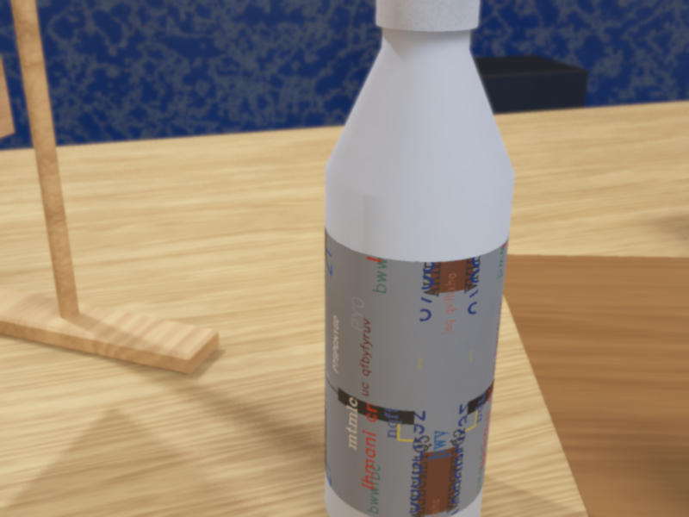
Operator: quick check: the point at column 575, row 364 or the point at column 482, row 198 closer to cam?
Robot: point at column 482, row 198
Operator: From the camera, how far is the point at column 546, row 145 (cm)? Leave out the unit.
Robot: 77.5
Operator: From the camera, how far is the point at column 17, row 31 (cm)? Leave out the unit.
Robot: 34.7
Operator: How far does the camera sit from the point at column 282, row 269 (cm)? Leave out the unit.
Robot: 49.4
Operator: The point at column 10, row 73 vs the point at column 505, row 240: is the first one nearer the camera?
Robot: No.
Operator: So how far is the point at column 282, row 269 from the point at column 575, row 364 (cm)? Leave out the unit.
Robot: 19.3
Operator: dist the point at column 482, row 198 to the point at column 10, row 73 (cm)? Leave out the unit.
Robot: 336.3
Operator: Measure how far the point at column 546, row 145 and the point at column 17, row 31 are from each other. I need it in cm. Leave out the unit.
Robot: 55.2
